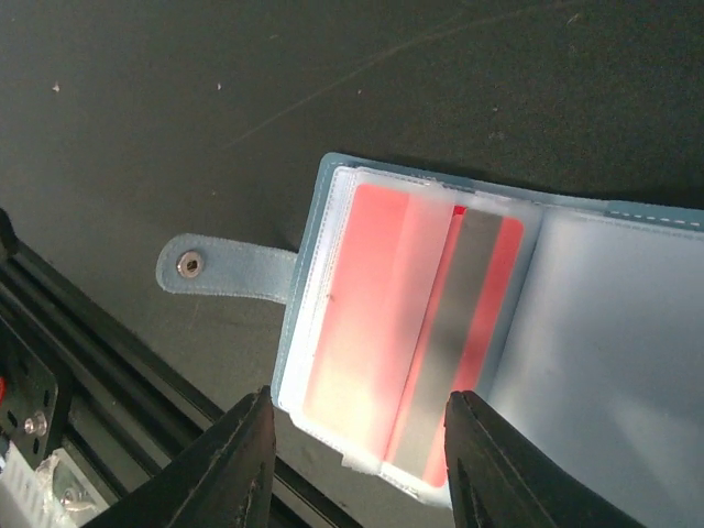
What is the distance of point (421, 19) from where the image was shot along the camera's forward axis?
0.148 metres

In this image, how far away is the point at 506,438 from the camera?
0.226 feet

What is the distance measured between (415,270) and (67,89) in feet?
0.890

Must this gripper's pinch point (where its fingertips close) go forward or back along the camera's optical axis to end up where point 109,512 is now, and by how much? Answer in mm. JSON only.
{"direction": "back", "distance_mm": 44}

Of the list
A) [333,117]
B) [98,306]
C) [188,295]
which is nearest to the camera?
[333,117]

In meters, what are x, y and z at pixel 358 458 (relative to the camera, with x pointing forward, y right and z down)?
(0.143, 0.003, 0.064)

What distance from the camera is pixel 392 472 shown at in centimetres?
13.9

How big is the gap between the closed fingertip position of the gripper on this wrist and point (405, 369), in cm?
4.2

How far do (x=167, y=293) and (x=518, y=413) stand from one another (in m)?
0.175

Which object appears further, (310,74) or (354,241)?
(310,74)

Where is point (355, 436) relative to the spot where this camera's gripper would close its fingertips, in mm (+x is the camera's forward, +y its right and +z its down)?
(48, 0, 24)

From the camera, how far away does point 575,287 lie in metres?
0.109

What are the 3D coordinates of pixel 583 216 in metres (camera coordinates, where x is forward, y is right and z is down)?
(0.110, 0.061, -0.013)

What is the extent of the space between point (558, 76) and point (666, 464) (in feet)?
0.342

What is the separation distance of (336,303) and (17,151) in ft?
1.001

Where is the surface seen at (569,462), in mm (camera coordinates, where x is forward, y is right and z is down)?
(104, 54, 48)

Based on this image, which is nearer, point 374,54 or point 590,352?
point 590,352

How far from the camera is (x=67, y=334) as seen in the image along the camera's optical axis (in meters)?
0.273

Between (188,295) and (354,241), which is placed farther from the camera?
(188,295)

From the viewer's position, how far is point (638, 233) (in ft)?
0.320

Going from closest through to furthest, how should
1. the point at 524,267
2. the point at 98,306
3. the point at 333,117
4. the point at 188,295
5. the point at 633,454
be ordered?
1. the point at 633,454
2. the point at 524,267
3. the point at 333,117
4. the point at 188,295
5. the point at 98,306

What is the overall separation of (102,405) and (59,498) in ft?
0.245

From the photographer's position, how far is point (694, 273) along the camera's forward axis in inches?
3.43

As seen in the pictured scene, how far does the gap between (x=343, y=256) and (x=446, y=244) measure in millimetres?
36

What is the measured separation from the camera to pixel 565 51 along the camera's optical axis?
0.124 metres

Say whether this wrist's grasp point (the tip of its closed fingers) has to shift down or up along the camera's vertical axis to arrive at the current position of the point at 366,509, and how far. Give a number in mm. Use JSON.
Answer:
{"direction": "down", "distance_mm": 57}

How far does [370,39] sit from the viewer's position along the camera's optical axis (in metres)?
0.158
